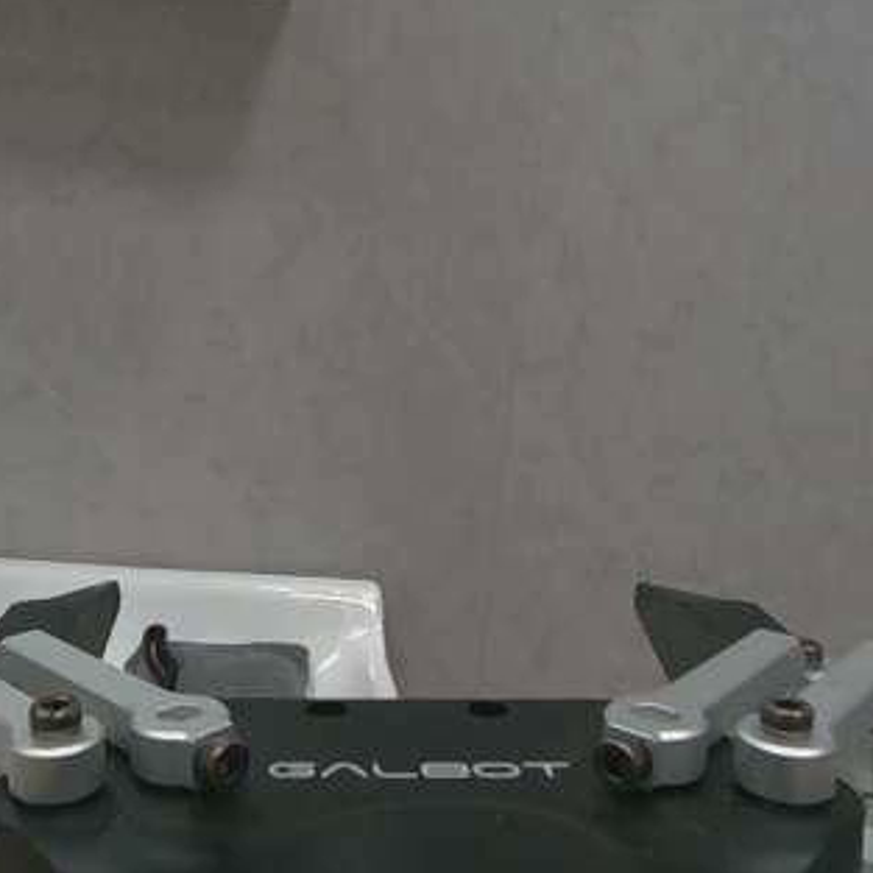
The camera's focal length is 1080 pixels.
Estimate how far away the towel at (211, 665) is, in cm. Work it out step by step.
Physical size ≈ 10.2 cm
Edge pixels: (133, 656), (310, 678)
Apparent size = √((310 − 133)² + (678 − 656)²) = 178 px
Distance from the camera = focal length × physical size / apparent size = 1080 × 10.2 / 178 = 61.9 cm
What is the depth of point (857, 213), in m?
0.707
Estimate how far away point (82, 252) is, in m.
0.656
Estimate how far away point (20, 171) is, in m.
0.645
